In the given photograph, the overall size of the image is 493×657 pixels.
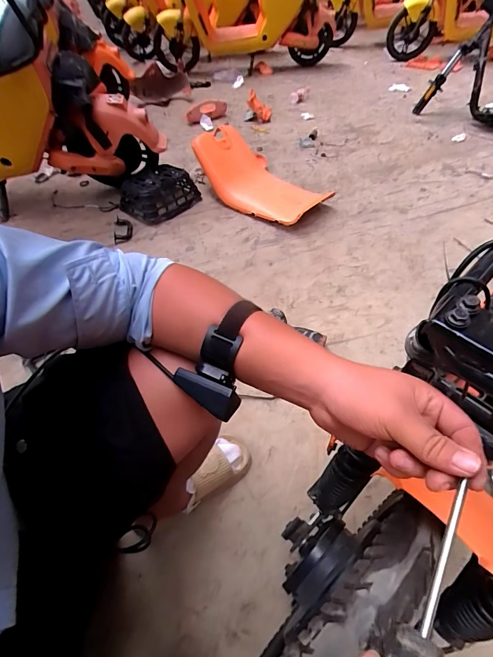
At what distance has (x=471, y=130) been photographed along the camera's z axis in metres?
2.176

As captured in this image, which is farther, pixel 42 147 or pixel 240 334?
pixel 42 147

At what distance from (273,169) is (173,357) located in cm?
179.6

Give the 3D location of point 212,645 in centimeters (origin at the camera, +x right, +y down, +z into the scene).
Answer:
(-6.2, 58.6, 61.7)

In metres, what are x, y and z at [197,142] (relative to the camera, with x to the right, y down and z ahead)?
(-0.237, -0.900, 1.610)

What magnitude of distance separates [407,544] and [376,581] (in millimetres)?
51

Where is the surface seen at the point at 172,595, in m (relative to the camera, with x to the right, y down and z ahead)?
(-0.147, 0.531, 0.663)

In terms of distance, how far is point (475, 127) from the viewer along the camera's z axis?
7.193ft

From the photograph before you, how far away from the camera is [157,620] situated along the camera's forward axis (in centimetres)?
63.9

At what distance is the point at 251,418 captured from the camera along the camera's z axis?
0.903 meters

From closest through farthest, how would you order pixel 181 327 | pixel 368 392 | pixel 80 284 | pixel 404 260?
pixel 368 392 < pixel 80 284 < pixel 181 327 < pixel 404 260

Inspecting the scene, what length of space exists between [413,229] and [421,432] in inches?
57.43

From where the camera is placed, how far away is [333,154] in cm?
199.4

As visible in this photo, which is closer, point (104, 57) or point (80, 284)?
point (80, 284)

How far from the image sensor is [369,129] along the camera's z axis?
224.8cm

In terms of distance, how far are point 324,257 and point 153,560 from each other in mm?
1117

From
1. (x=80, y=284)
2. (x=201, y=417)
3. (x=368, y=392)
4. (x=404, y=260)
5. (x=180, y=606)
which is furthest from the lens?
(x=404, y=260)

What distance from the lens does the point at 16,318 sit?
0.871 feet

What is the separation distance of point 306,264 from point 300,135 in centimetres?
126.2

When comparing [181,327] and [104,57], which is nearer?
[181,327]

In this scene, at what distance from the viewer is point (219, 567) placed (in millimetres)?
685

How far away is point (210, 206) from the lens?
1.601 m

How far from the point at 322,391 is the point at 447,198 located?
1818mm
